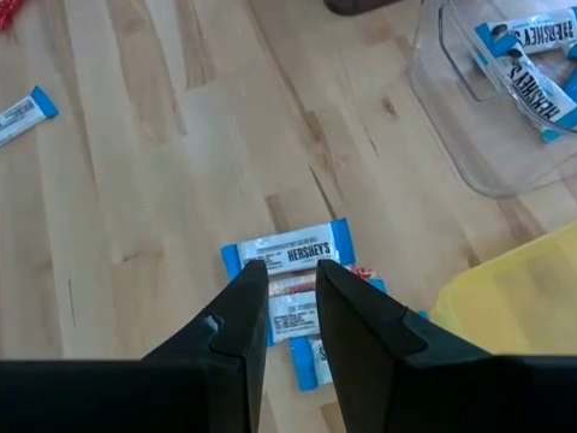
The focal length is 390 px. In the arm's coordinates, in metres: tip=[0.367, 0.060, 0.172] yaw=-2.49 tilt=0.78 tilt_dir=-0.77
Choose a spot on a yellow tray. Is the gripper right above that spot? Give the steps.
Yellow tray: pixel (555, 300)
Where the gripper would land: (317, 341)
Gap right in the image ~ 0.164 m
Gap up in the image ~ 0.024 m
Image right, in the arm's axes = (cos(yaw), sin(yaw)) = (cos(-2.49), sin(-2.49)) = (-0.795, -0.606)
Image up, in the arm's axes = (-sin(yaw), cos(yaw)) = (0.606, -0.795)
Move = gap right * image right + gap up * image up = 0.164 * (-0.795, -0.606) + 0.024 * (0.606, -0.795) = (-0.116, -0.118) m
Target = tip + move = (0.367, 0.060) + (-0.116, -0.118) = (0.251, -0.058) m
Length of the move = sqrt((-0.116)**2 + (-0.118)**2) = 0.165 m
Lined up (within 0.02 m)? 0.165 >= 0.02, so no
